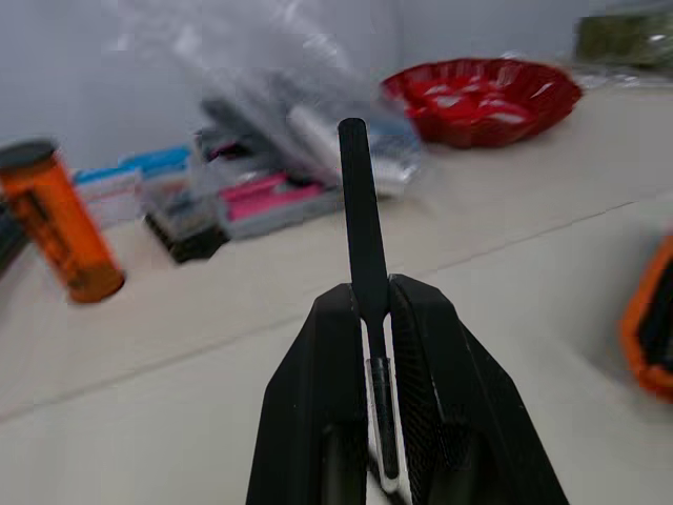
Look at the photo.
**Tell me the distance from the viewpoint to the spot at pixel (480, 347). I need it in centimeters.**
7.1 centimeters

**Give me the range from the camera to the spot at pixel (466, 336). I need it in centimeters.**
7.2 centimeters

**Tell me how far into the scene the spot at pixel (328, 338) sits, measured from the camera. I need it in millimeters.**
71 millimeters

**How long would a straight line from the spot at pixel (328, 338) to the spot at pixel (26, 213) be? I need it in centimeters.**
31.8 centimeters

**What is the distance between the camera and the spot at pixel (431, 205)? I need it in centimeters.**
40.6 centimeters

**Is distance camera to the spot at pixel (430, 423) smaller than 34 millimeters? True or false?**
false

